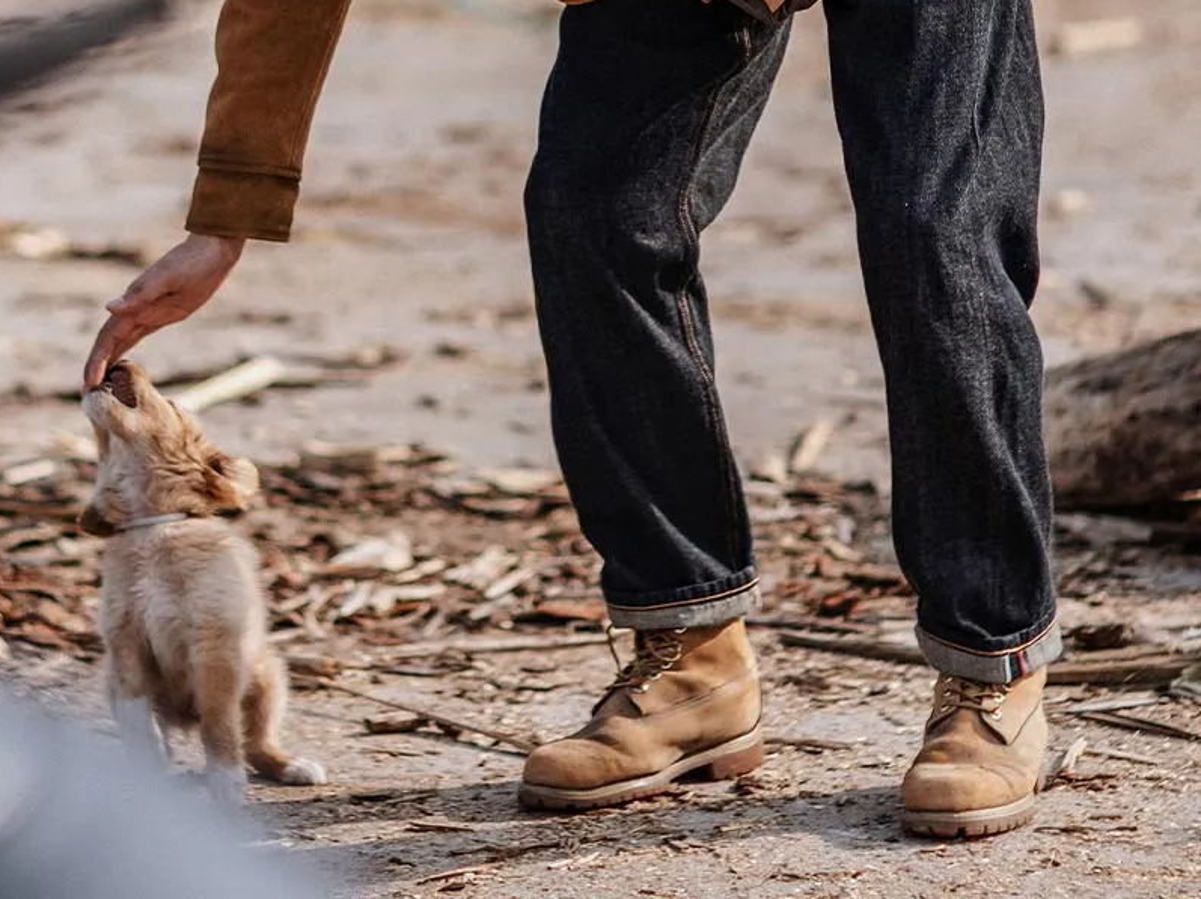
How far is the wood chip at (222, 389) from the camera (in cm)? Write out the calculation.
Endpoints: (177, 407), (283, 363)
Actual size ≈ 22.6 cm
Size in pixels = sqrt((283 - 177)^2 + (407 - 363)^2) = 115 px
Focal length ≈ 4770 px
Depth = focal length * actual size / size in pixels = 4770 * 22.6 / 115 = 937.4 cm
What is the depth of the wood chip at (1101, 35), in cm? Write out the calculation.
Endpoints: (1050, 44), (1142, 31)
Actual size ≈ 29.1 cm
Size in pixels = sqrt((1142 - 1050)^2 + (44 - 31)^2) = 93 px
Depth = focal length * actual size / size in pixels = 4770 * 29.1 / 93 = 1492.5 cm
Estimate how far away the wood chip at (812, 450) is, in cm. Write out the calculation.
Endpoints: (826, 415), (792, 477)
Actual size ≈ 13.0 cm
Size in pixels = sqrt((826 - 792)^2 + (477 - 415)^2) = 71 px
Depth = focal length * actual size / size in pixels = 4770 * 13.0 / 71 = 873.4 cm
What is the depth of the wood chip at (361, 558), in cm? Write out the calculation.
Endpoints: (321, 569), (412, 551)
Actual size ≈ 15.1 cm
Size in pixels = sqrt((412 - 321)^2 + (569 - 551)^2) = 93 px
Depth = focal length * actual size / size in pixels = 4770 * 15.1 / 93 = 774.5 cm
